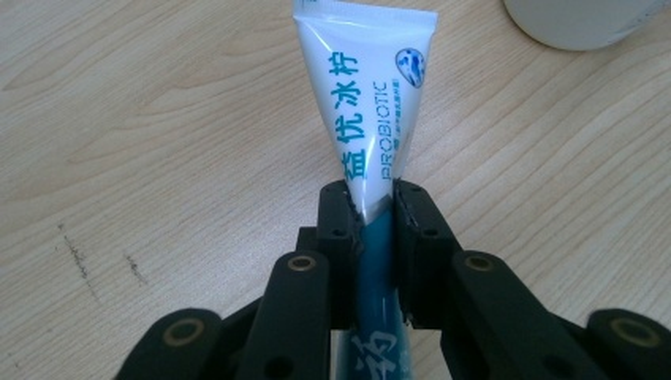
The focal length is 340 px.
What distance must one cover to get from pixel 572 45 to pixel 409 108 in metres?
0.121

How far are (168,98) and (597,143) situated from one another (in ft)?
0.686

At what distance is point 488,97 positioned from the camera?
0.545 feet

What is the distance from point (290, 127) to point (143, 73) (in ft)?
0.273

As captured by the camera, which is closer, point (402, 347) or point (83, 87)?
point (402, 347)

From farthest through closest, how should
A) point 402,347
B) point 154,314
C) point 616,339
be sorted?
point 154,314, point 402,347, point 616,339

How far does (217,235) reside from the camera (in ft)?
0.523

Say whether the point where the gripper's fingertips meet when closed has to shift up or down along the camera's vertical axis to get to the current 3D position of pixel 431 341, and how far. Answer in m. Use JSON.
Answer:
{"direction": "down", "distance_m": 0.057}

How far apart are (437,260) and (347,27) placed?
2.62 inches

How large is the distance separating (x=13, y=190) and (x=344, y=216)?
180 mm

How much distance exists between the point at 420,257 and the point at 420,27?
64 millimetres

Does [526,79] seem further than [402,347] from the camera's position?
Yes

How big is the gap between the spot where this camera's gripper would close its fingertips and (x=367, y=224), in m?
0.021

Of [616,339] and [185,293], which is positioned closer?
[616,339]

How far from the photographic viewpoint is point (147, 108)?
0.566 ft

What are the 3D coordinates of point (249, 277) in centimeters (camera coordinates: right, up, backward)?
(-3.9, -4.0, -15.5)

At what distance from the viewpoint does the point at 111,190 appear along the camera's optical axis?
0.165m

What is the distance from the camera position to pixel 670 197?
0.504 ft

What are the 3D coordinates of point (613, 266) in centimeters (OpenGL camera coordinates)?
(12.1, -3.3, -14.9)

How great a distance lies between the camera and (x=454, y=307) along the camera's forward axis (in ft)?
0.236

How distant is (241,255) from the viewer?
0.157 meters

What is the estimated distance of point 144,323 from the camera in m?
0.153

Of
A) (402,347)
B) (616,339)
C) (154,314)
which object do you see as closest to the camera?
(616,339)

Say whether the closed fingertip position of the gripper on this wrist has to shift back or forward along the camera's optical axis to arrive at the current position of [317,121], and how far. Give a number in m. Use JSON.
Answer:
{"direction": "forward", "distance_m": 0.054}

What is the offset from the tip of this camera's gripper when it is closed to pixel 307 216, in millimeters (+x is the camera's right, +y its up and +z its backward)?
(-22, -5, -46)

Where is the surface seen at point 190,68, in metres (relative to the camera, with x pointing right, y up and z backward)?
(-0.075, 0.062, -0.176)

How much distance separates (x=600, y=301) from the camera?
0.146 m
